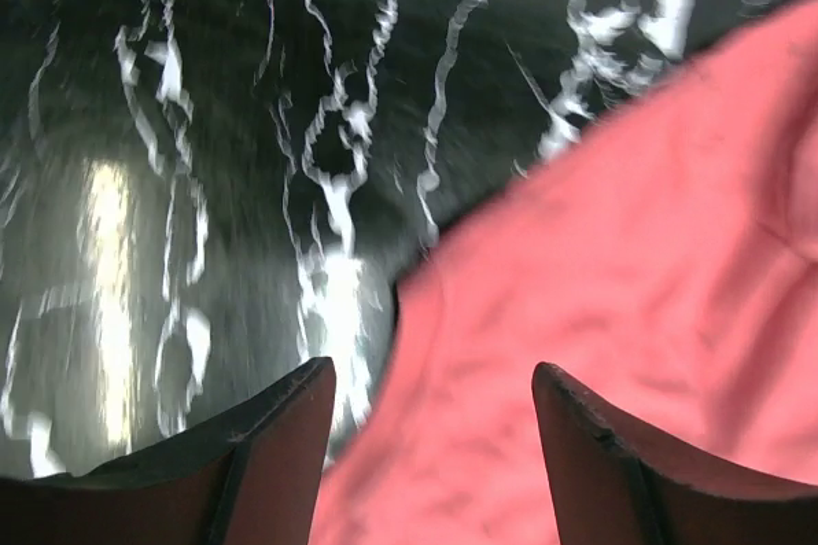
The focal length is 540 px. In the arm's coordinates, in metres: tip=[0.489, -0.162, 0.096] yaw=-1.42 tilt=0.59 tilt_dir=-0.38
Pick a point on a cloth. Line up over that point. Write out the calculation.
Cloth: at (688, 261)
Where the gripper would land: (370, 283)
Offset right in the picture ~ 0.159 m
Offset up in the picture ~ -0.001 m
Picture right, in the arm's axes = (cos(yaw), sin(yaw)) = (cos(-1.42), sin(-1.42)) = (0.150, -0.989)
Picture up, in the arm's axes = (-sin(yaw), cos(yaw)) = (0.989, 0.150)
Move = offset right * picture right + offset up * picture up = 0.159 * (0.150, -0.989) + (-0.001) * (0.989, 0.150) = (0.023, -0.157) m
Goal = tip + move = (0.489, -0.162) + (0.023, -0.157) = (0.512, -0.319) m
Length of the move = sqrt(0.023**2 + (-0.157)**2) = 0.159 m
Lined up before the move (within 0.02 m)? 0.159 >= 0.02, so no
